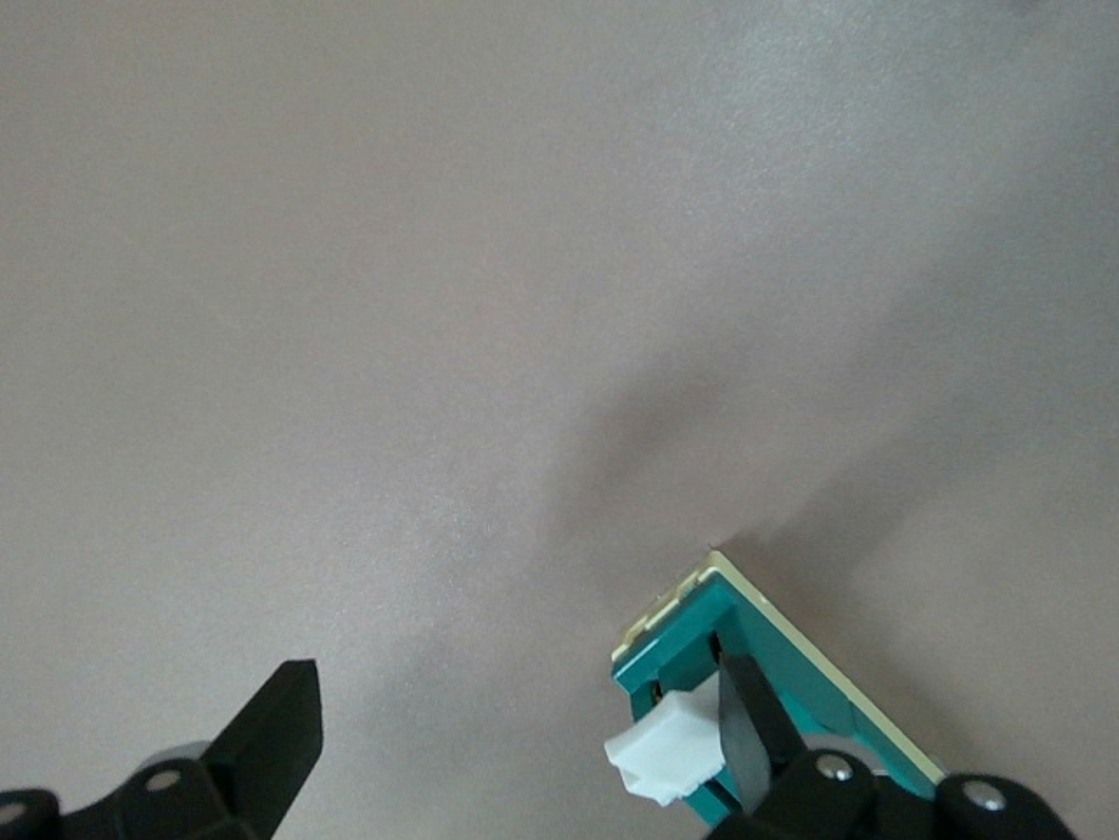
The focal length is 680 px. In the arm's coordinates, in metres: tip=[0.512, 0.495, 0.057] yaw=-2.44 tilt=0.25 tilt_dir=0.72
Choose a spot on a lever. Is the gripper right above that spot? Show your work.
Lever: pixel (667, 751)
Going straight down, the gripper lands at: (573, 585)
Offset right in the picture ≈ 0.036 m
Offset up in the picture ≈ -0.020 m
Picture right, in the arm's axes = (cos(yaw), sin(yaw)) = (cos(-2.44), sin(-2.44)) = (-0.764, -0.645)
Picture up, in the arm's axes = (-sin(yaw), cos(yaw)) = (0.645, -0.764)
Move = offset right × picture right + offset up × picture up = 0.036 × (-0.764, -0.645) + (-0.020) × (0.645, -0.764) = (-0.040, -0.008) m
Target = tip + move = (0.512, 0.495) + (-0.040, -0.008) = (0.472, 0.487) m
Distance to move = √((-0.040)² + (-0.008)²) = 0.041 m
Lined up (within 0.02 m)? 0.041 ≥ 0.02, so no
